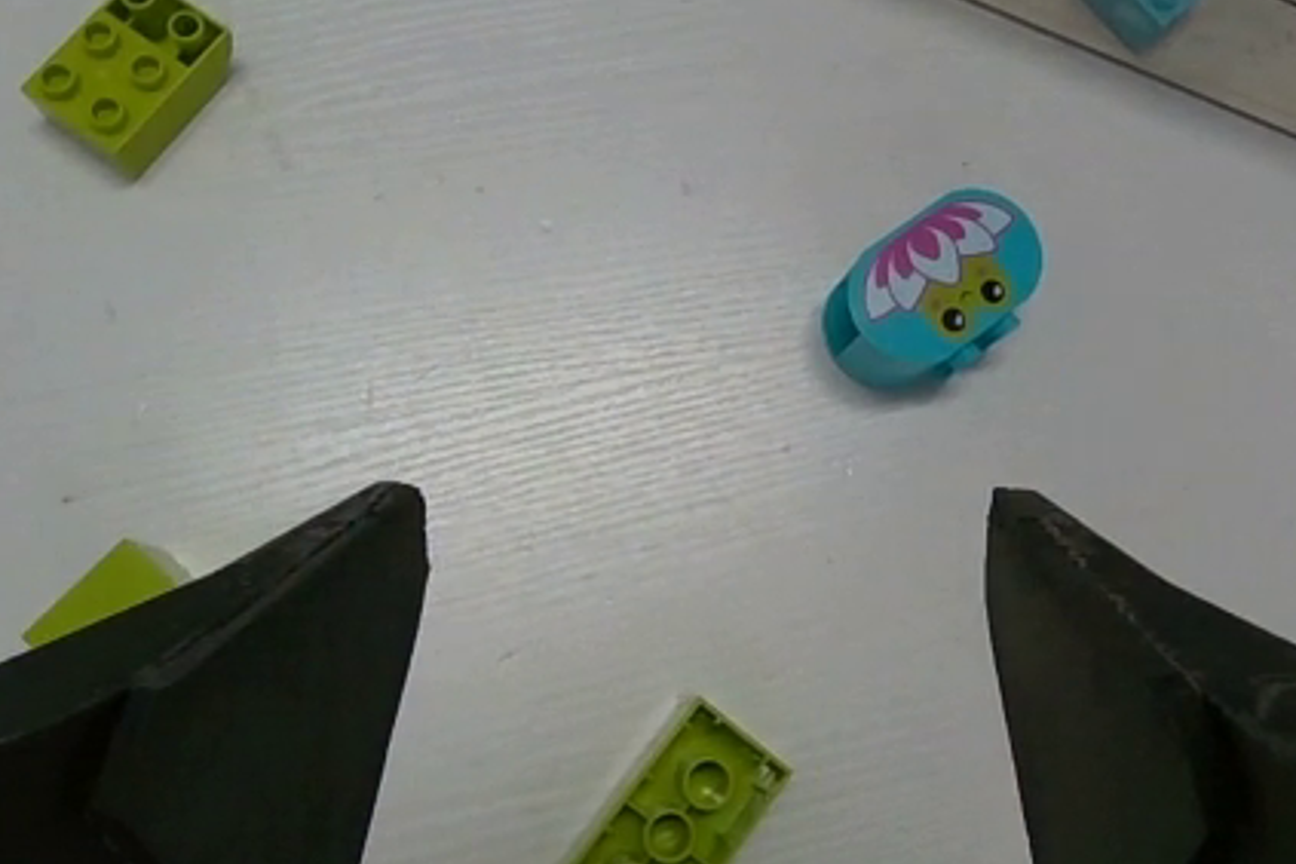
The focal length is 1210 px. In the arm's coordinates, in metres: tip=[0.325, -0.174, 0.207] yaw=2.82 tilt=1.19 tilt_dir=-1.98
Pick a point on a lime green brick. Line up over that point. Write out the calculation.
Lime green brick: at (142, 62)
Spot straight below the gripper: (585, 638)
Error right in the image ≈ -0.128 m
Error up in the image ≈ 0.148 m
Image right, in the arm's axes = (cos(yaw), sin(yaw)) = (cos(2.82), sin(2.82)) = (-0.949, 0.316)
Image up, in the arm's axes = (-sin(yaw), cos(yaw)) = (-0.316, -0.949)
Move = error right × image right + error up × image up = -0.128 × (-0.949, 0.316) + 0.148 × (-0.316, -0.949) = (0.075, -0.181) m
Target = tip + move = (0.325, -0.174) + (0.075, -0.181) = (0.400, -0.355) m
Length of the move = √(0.075² + (-0.181)²) = 0.196 m
Lined up to begin with (within 0.02 m)? 0.196 ≥ 0.02, so no
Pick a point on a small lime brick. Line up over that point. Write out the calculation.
Small lime brick: at (130, 574)
Spot straight below the gripper: (585, 638)
Error right in the image ≈ -0.111 m
Error up in the image ≈ 0.010 m
Image right, in the arm's axes = (cos(yaw), sin(yaw)) = (cos(2.82), sin(2.82)) = (-0.949, 0.316)
Image up, in the arm's axes = (-sin(yaw), cos(yaw)) = (-0.316, -0.949)
Move = error right × image right + error up × image up = -0.111 × (-0.949, 0.316) + 0.010 × (-0.316, -0.949) = (0.102, -0.045) m
Target = tip + move = (0.325, -0.174) + (0.102, -0.045) = (0.427, -0.219) m
Length of the move = √(0.102² + (-0.045)²) = 0.111 m
Lined up to begin with (within 0.02 m)? 0.111 ≥ 0.02, so no
